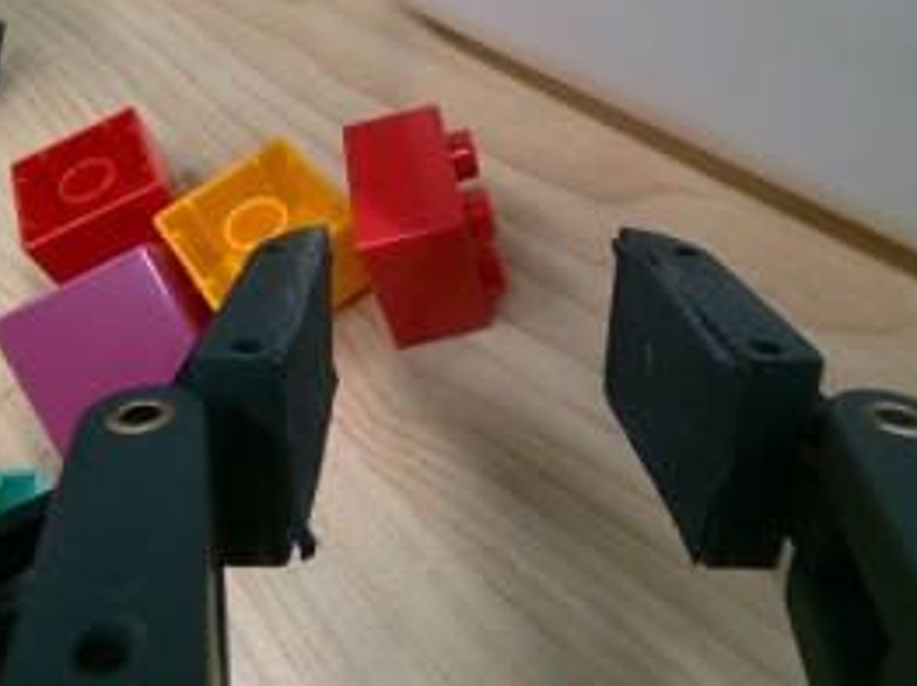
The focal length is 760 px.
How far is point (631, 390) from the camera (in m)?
0.095
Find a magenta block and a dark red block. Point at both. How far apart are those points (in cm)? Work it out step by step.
Magenta block: at (110, 337), depth ≈ 13.4 cm
Dark red block: at (421, 222), depth ≈ 12.6 cm
Offset in the image plane ≈ 5.8 cm
Depth offset = 13.4 - 12.6 = 0.8 cm
Straight-line distance = sqrt(offset in the image plane^2 + depth offset^2) = sqrt(5.8^2 + 0.8^2) = 5.9 cm
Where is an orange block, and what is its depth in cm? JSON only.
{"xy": [257, 218], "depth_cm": 15.1}
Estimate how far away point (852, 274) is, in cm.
13.7
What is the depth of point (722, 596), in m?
0.111
